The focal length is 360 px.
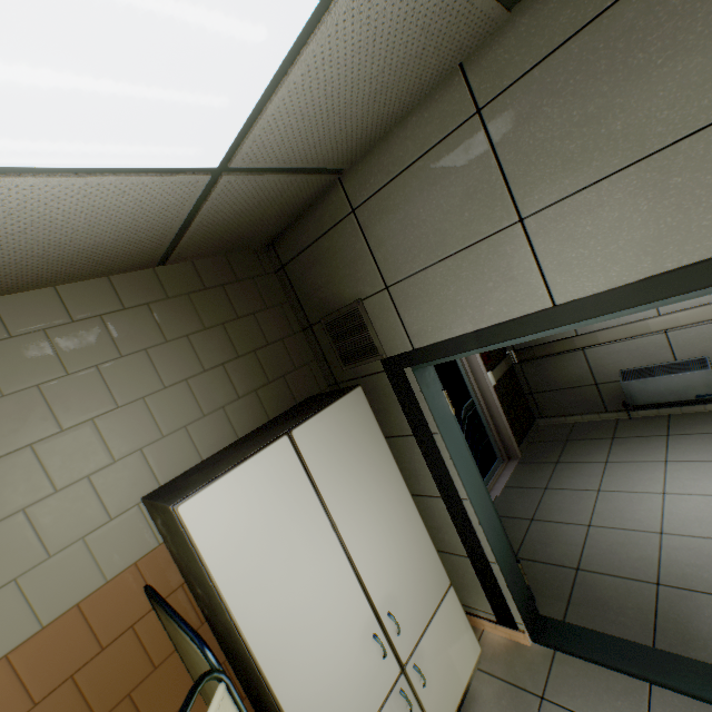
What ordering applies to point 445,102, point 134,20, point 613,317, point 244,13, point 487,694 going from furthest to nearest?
point 487,694 > point 445,102 > point 613,317 > point 244,13 > point 134,20

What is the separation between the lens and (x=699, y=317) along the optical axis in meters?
3.66

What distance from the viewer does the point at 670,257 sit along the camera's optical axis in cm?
129

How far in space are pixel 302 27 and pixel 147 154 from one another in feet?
2.07

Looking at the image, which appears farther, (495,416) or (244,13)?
(495,416)

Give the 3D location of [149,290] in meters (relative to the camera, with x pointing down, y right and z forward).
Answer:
(-0.39, -1.24, 2.14)

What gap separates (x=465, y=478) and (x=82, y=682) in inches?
86.0

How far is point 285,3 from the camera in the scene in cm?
89

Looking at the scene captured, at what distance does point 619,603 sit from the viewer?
2436 millimetres

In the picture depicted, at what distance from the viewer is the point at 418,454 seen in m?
2.47

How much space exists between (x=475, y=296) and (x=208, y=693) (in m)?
2.20

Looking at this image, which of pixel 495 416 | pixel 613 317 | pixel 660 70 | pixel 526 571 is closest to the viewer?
pixel 660 70

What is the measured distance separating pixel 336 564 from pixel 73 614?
3.95 ft

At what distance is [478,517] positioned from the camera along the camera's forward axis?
2.36 metres

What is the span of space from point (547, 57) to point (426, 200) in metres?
0.67

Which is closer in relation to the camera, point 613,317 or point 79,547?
point 613,317

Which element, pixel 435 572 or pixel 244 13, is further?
pixel 435 572

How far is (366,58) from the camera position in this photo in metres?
1.21

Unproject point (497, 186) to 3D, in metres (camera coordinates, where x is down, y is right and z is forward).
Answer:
(-0.74, 0.62, 1.56)

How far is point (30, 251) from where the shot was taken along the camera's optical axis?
144 centimetres

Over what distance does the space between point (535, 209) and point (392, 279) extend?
0.82 metres

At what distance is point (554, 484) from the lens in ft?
12.6

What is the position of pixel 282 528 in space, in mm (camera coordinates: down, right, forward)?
(827, -354, 1701)
